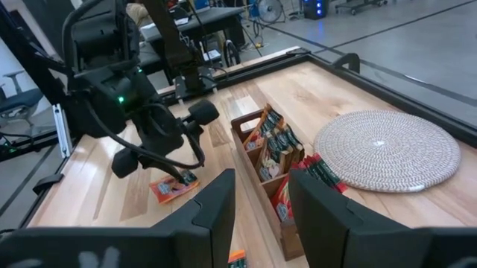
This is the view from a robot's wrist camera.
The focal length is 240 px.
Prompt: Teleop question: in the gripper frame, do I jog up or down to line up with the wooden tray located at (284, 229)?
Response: down

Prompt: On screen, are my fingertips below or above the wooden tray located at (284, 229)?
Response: above

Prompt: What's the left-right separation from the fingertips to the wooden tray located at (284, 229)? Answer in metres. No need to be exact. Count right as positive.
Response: +0.04

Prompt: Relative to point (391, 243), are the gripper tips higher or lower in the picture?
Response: higher

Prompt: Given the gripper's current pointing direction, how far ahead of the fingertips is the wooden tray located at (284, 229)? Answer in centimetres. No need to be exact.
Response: 10

